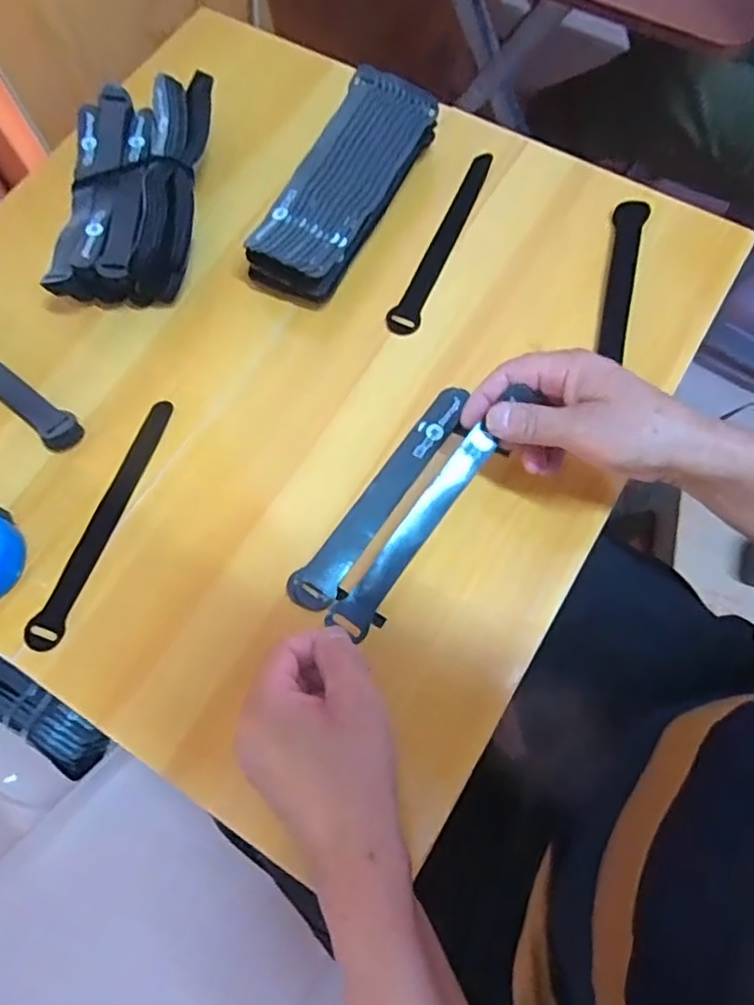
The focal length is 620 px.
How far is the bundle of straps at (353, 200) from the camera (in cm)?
51.4
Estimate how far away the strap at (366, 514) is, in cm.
45.6
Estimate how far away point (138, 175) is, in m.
0.50
